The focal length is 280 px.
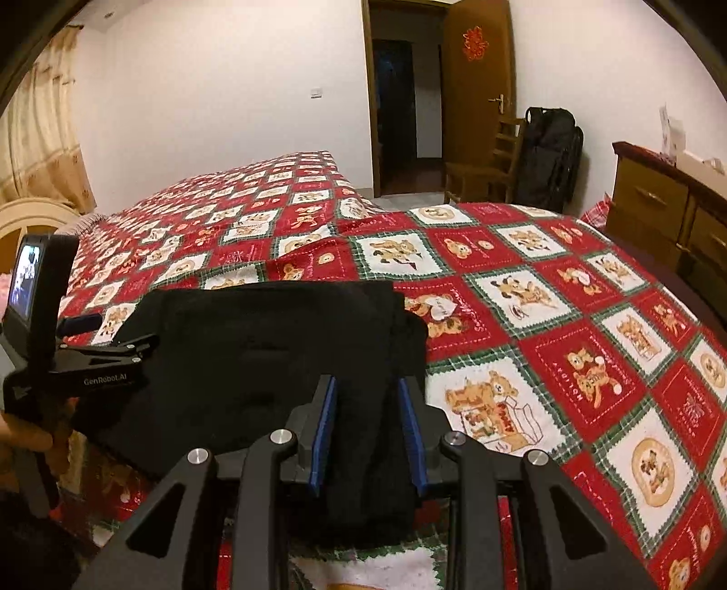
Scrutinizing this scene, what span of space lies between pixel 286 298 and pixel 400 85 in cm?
412.0

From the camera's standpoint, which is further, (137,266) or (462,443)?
(137,266)

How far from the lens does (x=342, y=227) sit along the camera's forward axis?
354 millimetres

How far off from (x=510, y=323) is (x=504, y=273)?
80 millimetres

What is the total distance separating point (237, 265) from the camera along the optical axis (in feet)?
0.99

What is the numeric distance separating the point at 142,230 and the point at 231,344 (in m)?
0.69

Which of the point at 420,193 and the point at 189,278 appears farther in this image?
the point at 420,193

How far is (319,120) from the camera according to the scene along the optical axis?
1875 millimetres

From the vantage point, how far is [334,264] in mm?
265

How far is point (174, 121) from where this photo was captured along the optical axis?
1434mm

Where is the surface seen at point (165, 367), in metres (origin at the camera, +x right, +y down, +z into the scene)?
(-0.141, 0.038, 0.155)

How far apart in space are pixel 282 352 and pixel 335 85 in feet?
8.08

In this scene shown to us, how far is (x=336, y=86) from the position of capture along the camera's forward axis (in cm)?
172.7

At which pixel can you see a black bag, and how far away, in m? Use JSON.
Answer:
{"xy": [550, 154], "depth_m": 1.135}

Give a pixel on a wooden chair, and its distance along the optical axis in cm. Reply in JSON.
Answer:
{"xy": [495, 166], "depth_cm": 166.9}

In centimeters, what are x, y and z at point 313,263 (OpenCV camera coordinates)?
(-5.6, -5.2, 28.5)

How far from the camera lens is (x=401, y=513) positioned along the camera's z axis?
90 millimetres

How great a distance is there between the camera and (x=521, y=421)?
0.434 ft

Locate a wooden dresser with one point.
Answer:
(668, 209)
